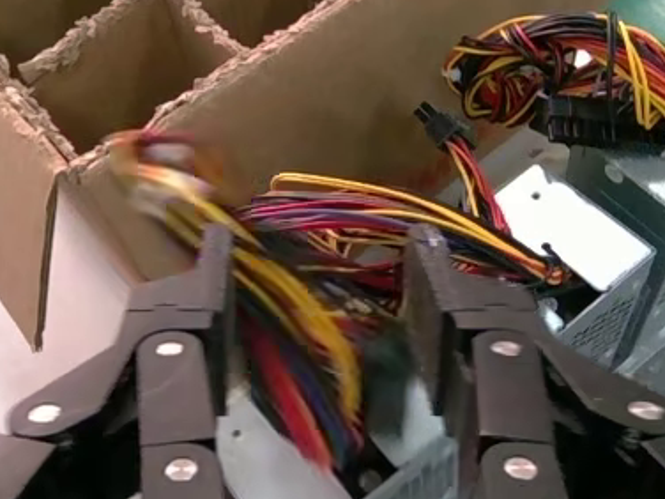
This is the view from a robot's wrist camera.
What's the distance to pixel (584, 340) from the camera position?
Roughly 0.35 m

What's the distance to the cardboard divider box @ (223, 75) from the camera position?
Roughly 0.34 m

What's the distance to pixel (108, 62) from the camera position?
Roughly 0.40 m

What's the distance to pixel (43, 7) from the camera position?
Roughly 0.44 m

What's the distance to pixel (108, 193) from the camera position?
Roughly 0.33 m

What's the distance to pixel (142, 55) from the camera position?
Roughly 0.41 m

